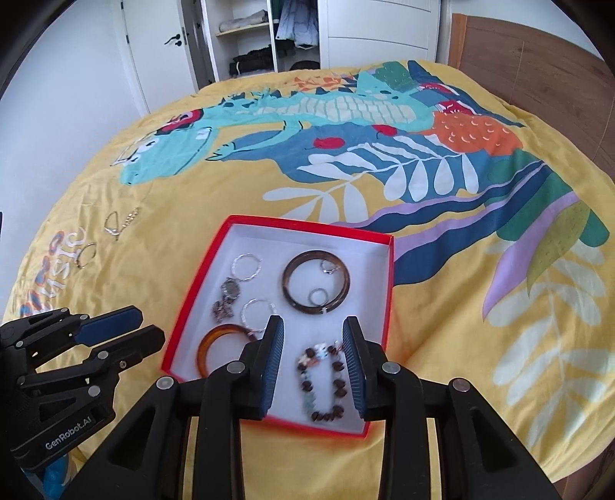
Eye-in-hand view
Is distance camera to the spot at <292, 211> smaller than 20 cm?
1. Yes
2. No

2

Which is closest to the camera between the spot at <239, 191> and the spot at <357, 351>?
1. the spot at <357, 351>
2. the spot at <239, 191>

1

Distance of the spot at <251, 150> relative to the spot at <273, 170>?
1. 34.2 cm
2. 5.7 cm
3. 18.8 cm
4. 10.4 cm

4

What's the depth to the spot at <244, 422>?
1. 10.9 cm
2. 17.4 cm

2

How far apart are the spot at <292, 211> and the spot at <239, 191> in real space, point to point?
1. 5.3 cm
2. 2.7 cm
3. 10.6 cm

3

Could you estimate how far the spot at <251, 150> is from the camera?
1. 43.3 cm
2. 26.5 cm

1

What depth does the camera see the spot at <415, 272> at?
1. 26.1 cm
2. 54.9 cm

1

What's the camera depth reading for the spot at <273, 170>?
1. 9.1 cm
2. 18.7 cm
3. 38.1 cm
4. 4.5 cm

3

